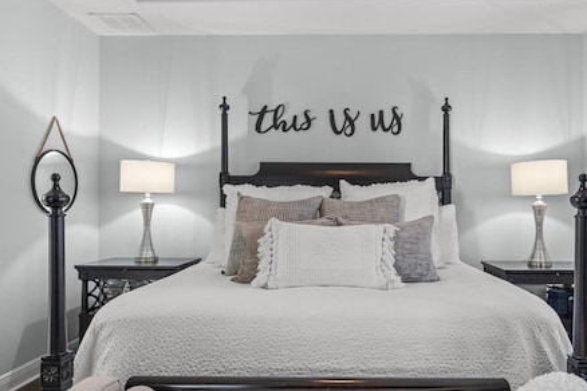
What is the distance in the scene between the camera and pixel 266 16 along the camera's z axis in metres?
4.09

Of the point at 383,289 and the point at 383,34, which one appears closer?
the point at 383,289

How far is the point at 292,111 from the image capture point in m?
4.44

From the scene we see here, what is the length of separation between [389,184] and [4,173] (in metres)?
2.42

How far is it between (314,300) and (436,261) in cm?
122

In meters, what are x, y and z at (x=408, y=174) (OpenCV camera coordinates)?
(0.87, -0.16, 4.17)

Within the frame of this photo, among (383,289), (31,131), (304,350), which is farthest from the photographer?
(31,131)

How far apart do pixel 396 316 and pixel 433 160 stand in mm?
2444

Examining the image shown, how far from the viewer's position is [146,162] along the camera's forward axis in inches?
164

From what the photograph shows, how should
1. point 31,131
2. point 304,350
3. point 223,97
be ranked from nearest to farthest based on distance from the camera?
point 304,350, point 31,131, point 223,97

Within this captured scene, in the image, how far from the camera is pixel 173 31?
448 centimetres

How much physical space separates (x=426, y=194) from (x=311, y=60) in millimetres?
1494

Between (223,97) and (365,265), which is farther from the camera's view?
(223,97)

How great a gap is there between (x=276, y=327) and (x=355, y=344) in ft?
1.00

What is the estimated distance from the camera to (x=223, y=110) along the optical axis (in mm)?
4322

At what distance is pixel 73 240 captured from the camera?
4.27 meters

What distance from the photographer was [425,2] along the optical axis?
3.73 meters

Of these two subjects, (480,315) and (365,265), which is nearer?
(480,315)

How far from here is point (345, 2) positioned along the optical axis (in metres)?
3.78

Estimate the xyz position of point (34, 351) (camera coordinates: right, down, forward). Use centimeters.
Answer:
(-168, 102, 378)

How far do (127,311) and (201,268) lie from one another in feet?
4.03

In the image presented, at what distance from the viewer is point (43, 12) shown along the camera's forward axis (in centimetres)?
393

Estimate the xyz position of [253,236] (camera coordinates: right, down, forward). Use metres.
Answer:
(-0.20, 0.21, 2.94)
